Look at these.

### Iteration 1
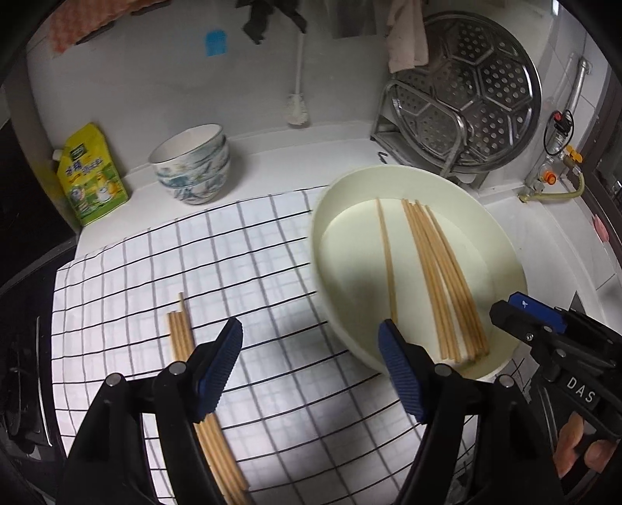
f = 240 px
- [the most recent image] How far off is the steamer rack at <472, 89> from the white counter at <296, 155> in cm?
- Roughly 35.5 cm

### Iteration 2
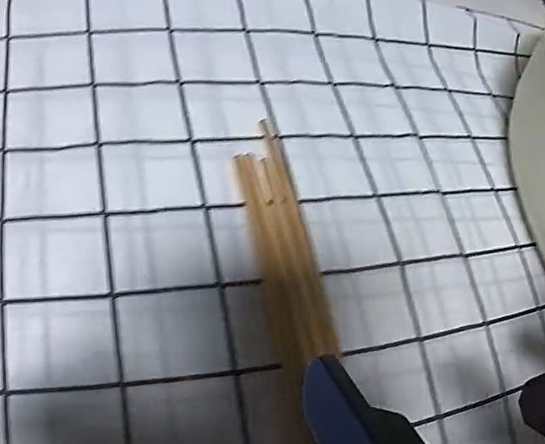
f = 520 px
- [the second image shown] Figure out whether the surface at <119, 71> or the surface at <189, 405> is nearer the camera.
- The surface at <189, 405>
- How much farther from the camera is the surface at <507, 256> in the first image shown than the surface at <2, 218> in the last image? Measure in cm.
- 4.5 cm

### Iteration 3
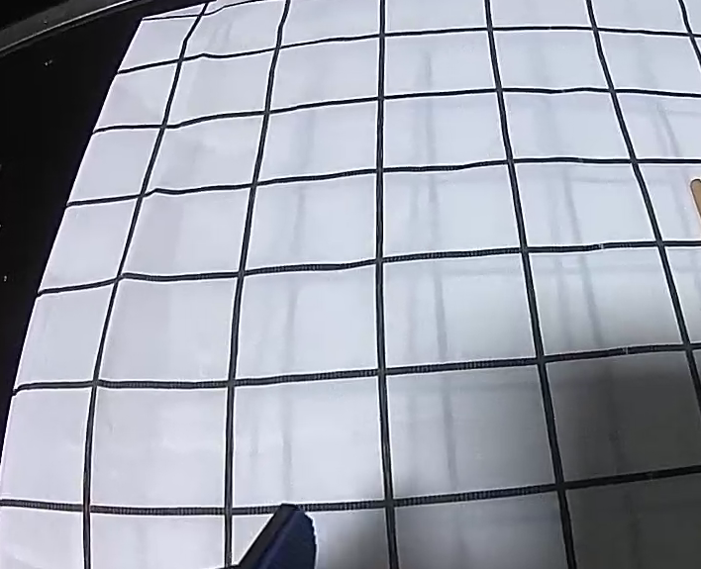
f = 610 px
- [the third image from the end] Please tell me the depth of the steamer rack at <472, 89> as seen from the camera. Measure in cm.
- Roughly 23.7 cm

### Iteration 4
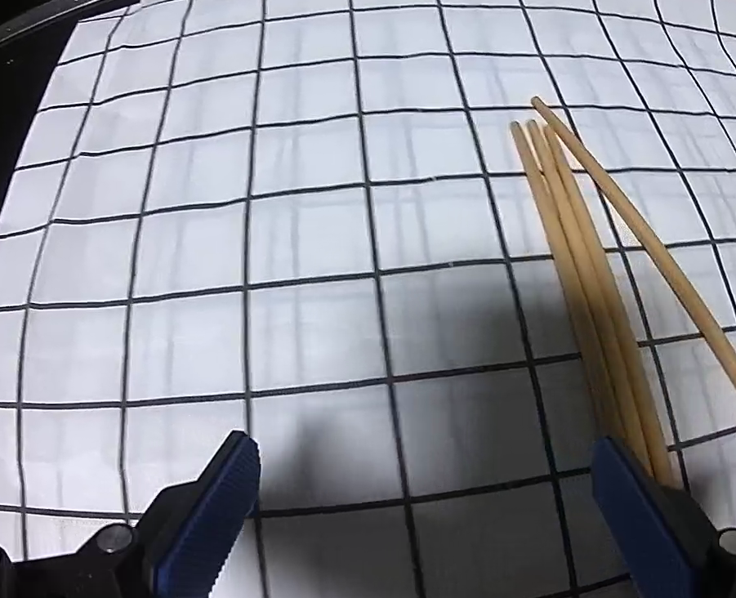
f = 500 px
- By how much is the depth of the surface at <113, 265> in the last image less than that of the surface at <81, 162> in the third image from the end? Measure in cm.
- 5.1 cm
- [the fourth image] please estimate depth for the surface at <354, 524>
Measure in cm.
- Roughly 14.2 cm
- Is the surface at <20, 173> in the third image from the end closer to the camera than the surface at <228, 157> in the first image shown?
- Yep
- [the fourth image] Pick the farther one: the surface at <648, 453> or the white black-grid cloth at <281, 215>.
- The white black-grid cloth at <281, 215>
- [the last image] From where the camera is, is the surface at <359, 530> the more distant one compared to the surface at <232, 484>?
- Yep
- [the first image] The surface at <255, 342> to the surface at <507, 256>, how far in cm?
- Roughly 35.3 cm
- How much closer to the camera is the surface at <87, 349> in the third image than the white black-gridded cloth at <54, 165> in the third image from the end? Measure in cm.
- 3.3 cm
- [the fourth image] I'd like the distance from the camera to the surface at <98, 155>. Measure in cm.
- Roughly 20.7 cm
